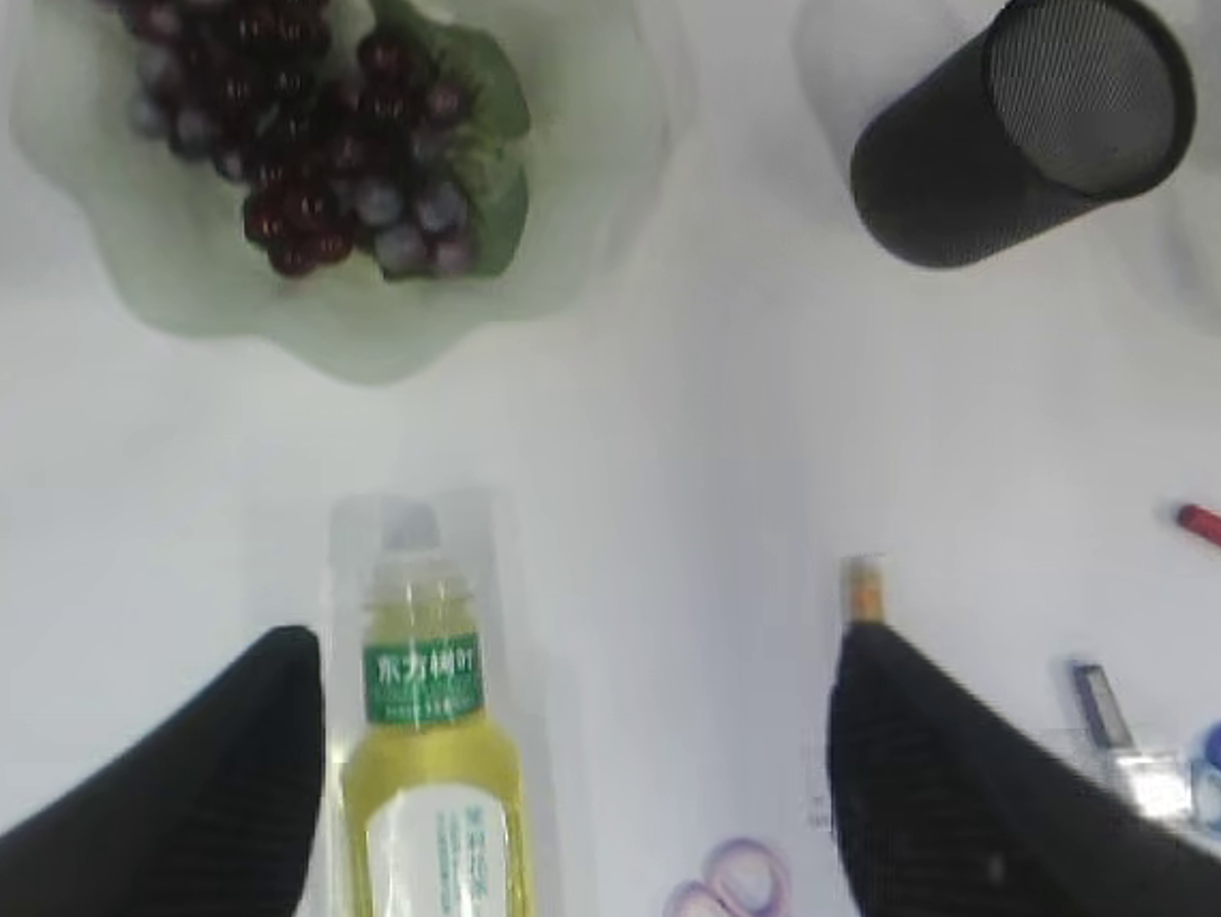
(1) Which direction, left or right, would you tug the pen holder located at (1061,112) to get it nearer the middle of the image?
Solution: left
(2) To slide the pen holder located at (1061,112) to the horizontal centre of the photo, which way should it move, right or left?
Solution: left
